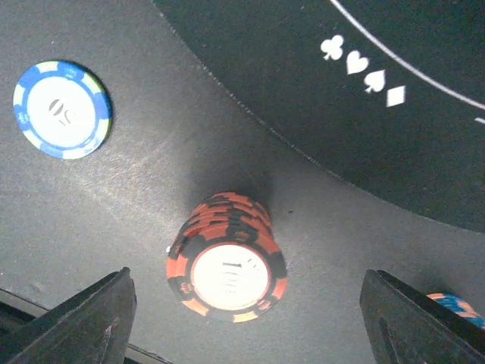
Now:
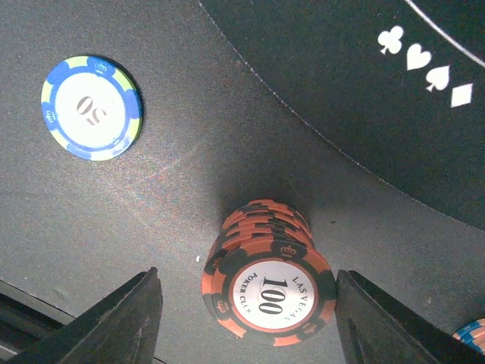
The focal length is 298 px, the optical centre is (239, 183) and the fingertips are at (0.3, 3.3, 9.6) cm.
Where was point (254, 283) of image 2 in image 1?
[212, 266]
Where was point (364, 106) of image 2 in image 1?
[313, 106]
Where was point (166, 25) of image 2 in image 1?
[130, 33]
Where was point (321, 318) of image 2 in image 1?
[274, 295]
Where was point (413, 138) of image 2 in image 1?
[356, 134]
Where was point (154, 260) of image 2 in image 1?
[127, 252]
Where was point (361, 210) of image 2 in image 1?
[314, 200]
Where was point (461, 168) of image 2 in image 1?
[399, 160]
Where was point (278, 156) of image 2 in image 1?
[238, 152]
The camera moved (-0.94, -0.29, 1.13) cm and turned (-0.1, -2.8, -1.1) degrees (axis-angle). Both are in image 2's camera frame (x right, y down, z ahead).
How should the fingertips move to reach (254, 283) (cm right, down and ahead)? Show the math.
Match in image 1: (212, 266)
Lens distortion: small
With the camera's turn undone = (212, 266) rotated by (0.1, 2.8, 1.1) degrees = (225, 265)
Disparity in x = 225 − 254 = -29 px
Pixels from centre = 225 − 239 = -14 px
Depth = (focal length × move right − pixels from centre × move ahead) / disparity = (298 × (-0.94) − (-14) × 1.13) / (-29) = (-280.12 − (-15.82)) / (-29) = -264.3 / (-29) = 9.1 cm
Right of the camera = (x − centre x) × depth / focal length = (254 − 239) × 9.1 / 298 = 0.5 cm
Down from the camera = (y − centre y) × depth / focal length = (283 − 183) × 9.1 / 298 = 3.1 cm
From the fingertips = (right, down, depth) − fingertips = (0.5, 3.1, 9.1) − (0.3, 3.3, 9.6) = (0.2, -0.2, -0.5) cm
Between the fingers? yes
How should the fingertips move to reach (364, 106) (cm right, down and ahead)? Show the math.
Match in image 1: (313, 106)
Lens distortion: small
With the camera's turn undone = (313, 106) rotated by (0.1, 2.8, 1.1) degrees = (330, 106)
Disparity in x = 330 − 364 = -34 px
Pixels from centre = 330 − 239 = 91 px
Depth = (focal length × move right − pixels from centre × move ahead) / disparity = (298 × (-0.94) − 91 × 1.13) / (-34) = (-280.12 − 102.83) / (-34) = -382.95 / (-34) = 11.3 cm
Right of the camera = (x − centre x) × depth / focal length = (364 − 239) × 11.3 / 298 = 4.7 cm
Down from the camera = (y − centre y) × depth / focal length = (106 − 183) × 11.3 / 298 = -2.9 cm
From the fingertips = (right, down, depth) − fingertips = (4.7, -2.9, 11.3) − (0.3, 3.3, 9.6) = (4.4, -6.2, 1.7) cm
Between the fingers? no
